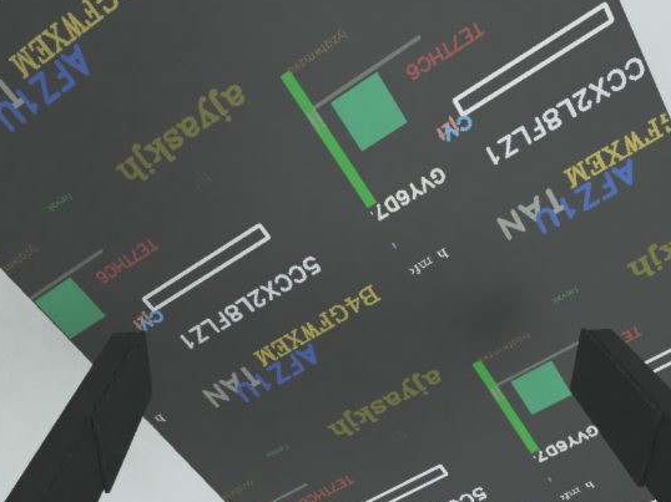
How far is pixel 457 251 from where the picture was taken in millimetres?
129

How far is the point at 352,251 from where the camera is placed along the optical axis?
0.129 m

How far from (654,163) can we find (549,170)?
23 millimetres

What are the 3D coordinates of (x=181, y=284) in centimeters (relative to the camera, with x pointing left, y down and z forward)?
(3.6, 0.8, 13.0)

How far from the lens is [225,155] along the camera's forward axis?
11.9cm

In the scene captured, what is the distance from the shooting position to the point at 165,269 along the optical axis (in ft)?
0.423

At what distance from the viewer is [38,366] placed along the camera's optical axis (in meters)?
0.171

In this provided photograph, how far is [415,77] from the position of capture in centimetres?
11.4

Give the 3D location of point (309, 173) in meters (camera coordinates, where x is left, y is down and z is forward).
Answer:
(0.006, -0.017, 0.121)

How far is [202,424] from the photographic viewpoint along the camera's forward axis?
14.6cm

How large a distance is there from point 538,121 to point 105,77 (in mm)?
90

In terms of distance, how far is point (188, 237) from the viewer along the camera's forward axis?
12.6cm

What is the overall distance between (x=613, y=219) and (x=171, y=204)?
0.326ft
